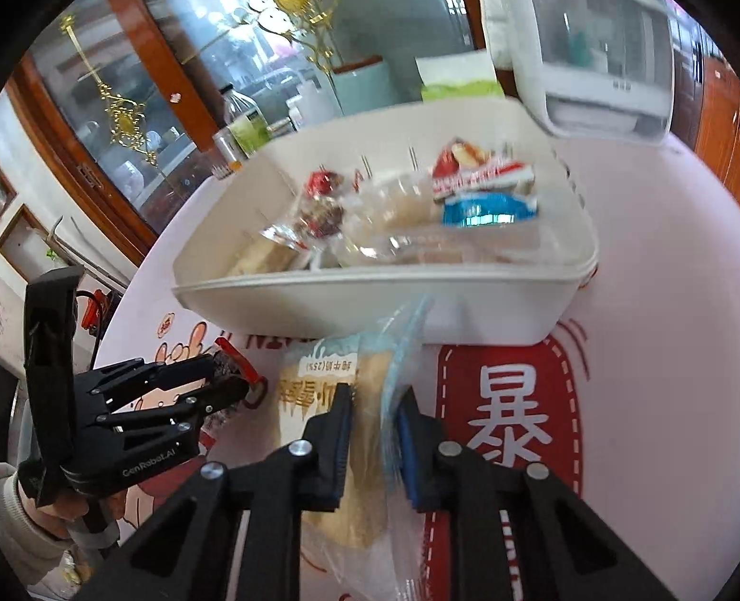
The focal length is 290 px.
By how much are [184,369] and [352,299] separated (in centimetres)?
14.2

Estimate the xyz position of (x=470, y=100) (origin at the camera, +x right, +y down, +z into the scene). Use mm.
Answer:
(103, -209, 237)

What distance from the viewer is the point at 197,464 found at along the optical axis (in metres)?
0.190

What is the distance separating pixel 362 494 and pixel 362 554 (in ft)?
0.259

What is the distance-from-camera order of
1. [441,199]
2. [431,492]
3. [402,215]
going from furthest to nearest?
[441,199] → [402,215] → [431,492]

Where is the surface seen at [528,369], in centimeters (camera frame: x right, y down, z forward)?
(10.3, 4.4, 16.6)

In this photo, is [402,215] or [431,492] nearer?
[431,492]

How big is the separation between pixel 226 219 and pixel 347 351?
0.233 metres

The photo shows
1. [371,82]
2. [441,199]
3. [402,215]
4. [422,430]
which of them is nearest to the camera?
[422,430]

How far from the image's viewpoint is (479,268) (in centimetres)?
11.7

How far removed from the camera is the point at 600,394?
137 millimetres

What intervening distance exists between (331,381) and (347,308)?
0.049 metres

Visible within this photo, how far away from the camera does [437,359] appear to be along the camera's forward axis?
0.627 feet

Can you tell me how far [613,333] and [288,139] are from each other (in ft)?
1.294

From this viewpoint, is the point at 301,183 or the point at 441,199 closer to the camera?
the point at 441,199

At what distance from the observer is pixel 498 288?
12.3 cm

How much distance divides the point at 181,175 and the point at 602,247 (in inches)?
69.87

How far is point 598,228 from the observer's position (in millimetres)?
206

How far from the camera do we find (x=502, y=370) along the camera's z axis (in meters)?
0.172

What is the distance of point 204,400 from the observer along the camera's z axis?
0.149m

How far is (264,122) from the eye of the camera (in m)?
0.490

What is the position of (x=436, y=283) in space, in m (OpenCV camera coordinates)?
(0.030, -0.008, 0.128)
